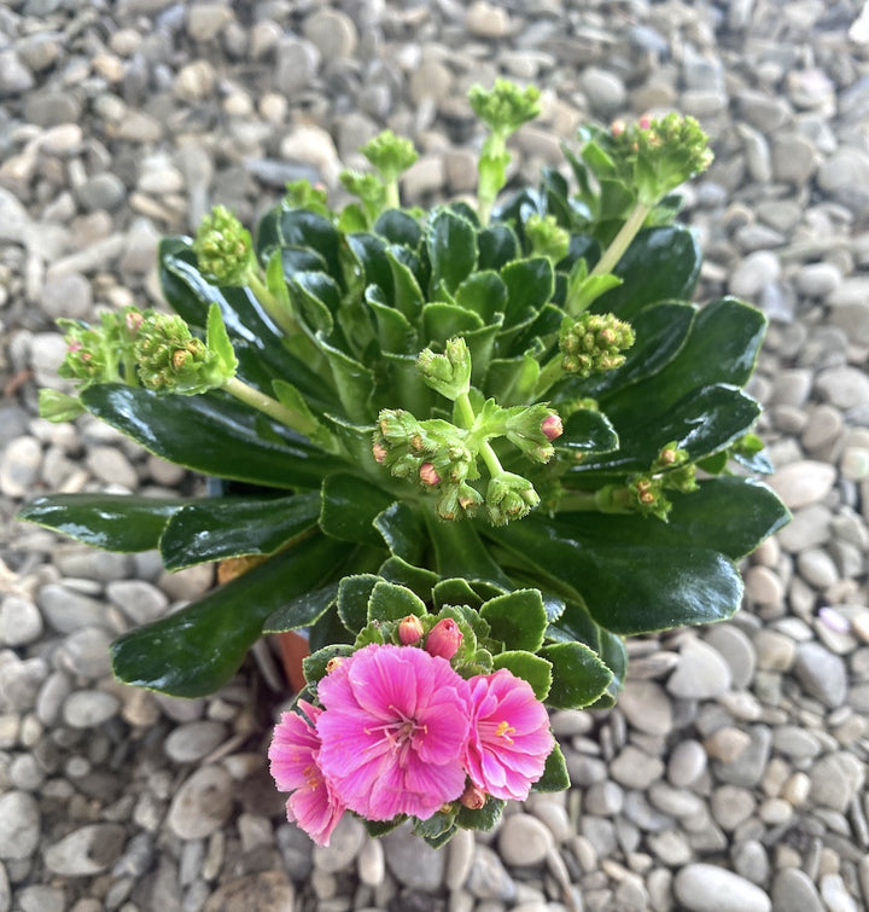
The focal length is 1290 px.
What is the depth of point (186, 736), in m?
0.40
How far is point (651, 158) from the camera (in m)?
0.35
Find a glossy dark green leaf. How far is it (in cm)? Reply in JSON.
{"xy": [210, 435], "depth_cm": 35.3}
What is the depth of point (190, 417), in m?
0.35
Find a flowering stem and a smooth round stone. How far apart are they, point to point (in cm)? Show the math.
Flowering stem: pixel (270, 407), depth ≈ 32.7 cm
Smooth round stone: pixel (86, 850), depth ≈ 37.9 cm
Difference across the image ≈ 14.2 cm
Depth difference = 37.9 - 32.7 = 5.2 cm
Distance = √(difference across the image² + depth difference²) = √(14.2² + 5.2²) = 15.1 cm
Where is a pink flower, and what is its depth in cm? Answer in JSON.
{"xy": [394, 732], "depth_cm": 25.6}
